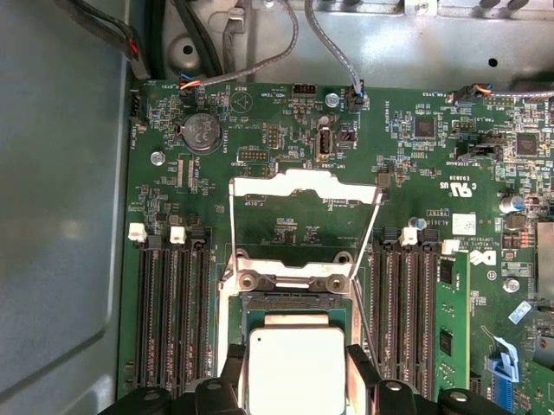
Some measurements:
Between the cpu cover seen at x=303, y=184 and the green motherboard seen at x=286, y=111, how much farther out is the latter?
approx. 5.3 cm
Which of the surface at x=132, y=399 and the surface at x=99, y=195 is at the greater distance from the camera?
the surface at x=99, y=195
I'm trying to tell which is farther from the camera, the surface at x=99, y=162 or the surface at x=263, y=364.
the surface at x=99, y=162
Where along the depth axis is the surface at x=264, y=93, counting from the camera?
approx. 18.8 cm
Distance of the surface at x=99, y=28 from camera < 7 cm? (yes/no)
no
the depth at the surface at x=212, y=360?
approx. 18.0 cm
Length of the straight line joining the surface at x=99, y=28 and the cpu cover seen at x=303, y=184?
approx. 10.1 cm
